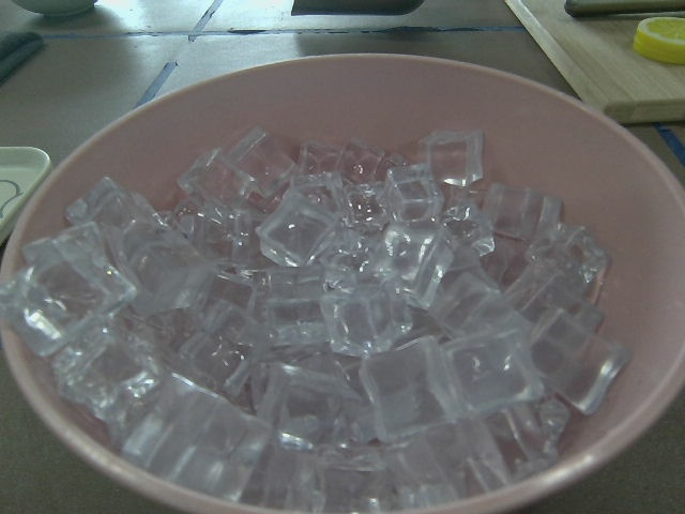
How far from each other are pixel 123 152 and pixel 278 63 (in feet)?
0.260

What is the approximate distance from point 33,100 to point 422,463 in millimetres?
455

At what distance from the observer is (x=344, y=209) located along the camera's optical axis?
0.214 metres

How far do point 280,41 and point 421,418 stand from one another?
1.489 ft

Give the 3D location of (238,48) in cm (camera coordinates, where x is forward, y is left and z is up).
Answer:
(49.0, 10.3, 20.8)

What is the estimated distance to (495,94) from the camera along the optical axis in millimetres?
208

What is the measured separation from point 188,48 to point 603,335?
18.54 inches

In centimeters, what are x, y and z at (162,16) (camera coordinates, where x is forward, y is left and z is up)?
(56.6, 20.6, 27.7)

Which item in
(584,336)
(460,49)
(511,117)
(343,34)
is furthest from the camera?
(343,34)

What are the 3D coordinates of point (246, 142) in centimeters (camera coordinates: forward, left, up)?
(23.3, 4.5, 5.5)

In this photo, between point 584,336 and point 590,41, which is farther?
point 590,41

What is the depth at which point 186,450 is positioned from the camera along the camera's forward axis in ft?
0.379

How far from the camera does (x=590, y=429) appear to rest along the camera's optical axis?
133 millimetres

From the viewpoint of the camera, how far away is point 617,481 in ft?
0.591

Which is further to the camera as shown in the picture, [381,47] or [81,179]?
[381,47]

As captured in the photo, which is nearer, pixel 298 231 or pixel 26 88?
pixel 298 231

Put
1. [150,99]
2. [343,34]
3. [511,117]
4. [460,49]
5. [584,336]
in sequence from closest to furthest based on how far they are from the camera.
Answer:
[584,336] < [511,117] < [150,99] < [460,49] < [343,34]

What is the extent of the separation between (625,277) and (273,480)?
129mm

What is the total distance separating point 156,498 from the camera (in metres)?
0.091

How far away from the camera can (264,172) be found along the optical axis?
0.229 m

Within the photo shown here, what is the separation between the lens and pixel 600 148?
0.181 meters

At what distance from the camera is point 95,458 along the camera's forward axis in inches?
3.75

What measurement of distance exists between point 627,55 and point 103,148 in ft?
1.322
